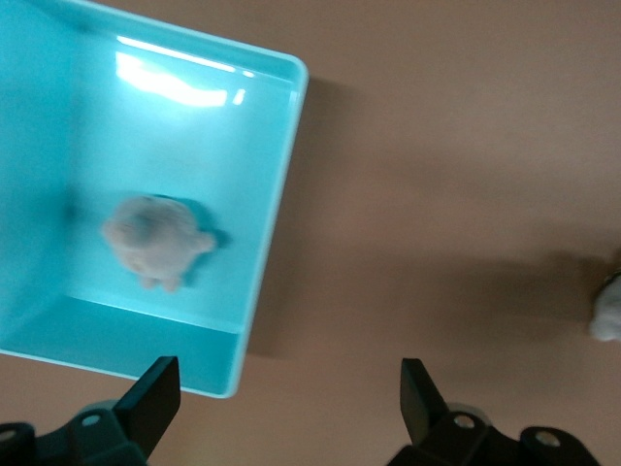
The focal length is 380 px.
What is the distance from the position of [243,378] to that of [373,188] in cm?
29.3

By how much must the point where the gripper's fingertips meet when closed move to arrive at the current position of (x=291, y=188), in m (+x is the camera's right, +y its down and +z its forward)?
(-0.014, -0.115, 0.245)

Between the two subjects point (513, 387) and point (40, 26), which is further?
point (513, 387)

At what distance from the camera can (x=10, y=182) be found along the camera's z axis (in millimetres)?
334

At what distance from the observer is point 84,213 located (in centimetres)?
41.5

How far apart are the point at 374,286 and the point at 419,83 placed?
0.228m

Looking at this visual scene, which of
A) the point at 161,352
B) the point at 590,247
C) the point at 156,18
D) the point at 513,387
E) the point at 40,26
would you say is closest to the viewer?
the point at 40,26

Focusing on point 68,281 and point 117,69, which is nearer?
point 117,69

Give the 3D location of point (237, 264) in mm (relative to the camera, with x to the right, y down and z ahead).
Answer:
(-88, 32, 436)

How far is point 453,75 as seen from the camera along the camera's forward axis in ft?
1.234

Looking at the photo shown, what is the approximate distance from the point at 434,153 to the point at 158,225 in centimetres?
29.0

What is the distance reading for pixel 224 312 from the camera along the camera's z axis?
45.5 cm

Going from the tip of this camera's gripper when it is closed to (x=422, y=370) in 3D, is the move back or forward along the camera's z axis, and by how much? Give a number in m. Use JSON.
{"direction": "back", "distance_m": 0.026}

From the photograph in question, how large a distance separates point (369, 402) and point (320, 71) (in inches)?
16.24

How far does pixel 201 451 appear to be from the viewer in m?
0.525

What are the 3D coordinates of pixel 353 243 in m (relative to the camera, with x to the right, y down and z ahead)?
(0.046, 0.007, 0.430)

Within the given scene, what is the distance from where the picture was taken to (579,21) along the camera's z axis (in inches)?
14.28

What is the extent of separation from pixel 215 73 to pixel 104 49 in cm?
11.0

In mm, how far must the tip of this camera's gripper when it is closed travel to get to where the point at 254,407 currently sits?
382

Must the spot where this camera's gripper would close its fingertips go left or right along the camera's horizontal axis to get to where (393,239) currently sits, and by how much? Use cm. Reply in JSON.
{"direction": "right", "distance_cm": 10.1}

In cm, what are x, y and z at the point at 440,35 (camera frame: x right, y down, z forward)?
(12.4, -19.7, 36.5)

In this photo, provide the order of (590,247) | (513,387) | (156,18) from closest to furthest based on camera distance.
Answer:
(156,18)
(590,247)
(513,387)

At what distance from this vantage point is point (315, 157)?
0.399 m

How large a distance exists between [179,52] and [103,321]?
11.95 inches

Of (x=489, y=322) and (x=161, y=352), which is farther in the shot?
(x=489, y=322)

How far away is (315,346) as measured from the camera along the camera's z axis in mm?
472

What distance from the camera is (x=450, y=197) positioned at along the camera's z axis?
0.415 m
